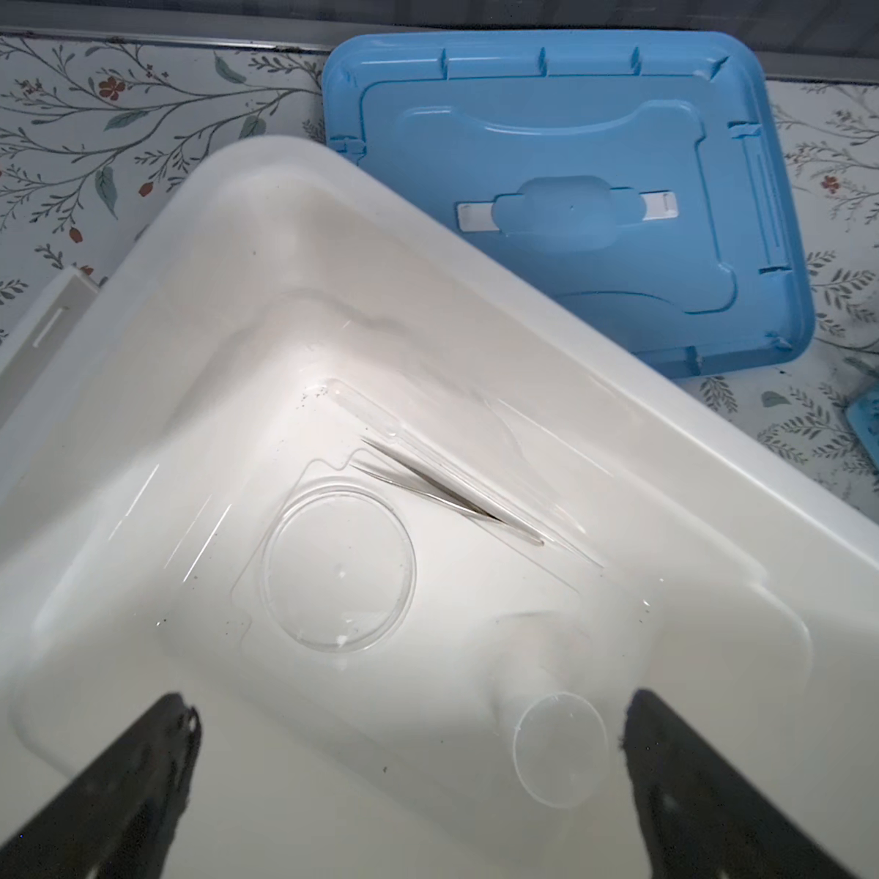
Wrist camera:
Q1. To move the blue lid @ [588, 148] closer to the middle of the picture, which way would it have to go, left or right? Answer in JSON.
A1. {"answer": "left"}

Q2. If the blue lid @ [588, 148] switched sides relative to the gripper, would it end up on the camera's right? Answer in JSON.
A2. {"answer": "no"}

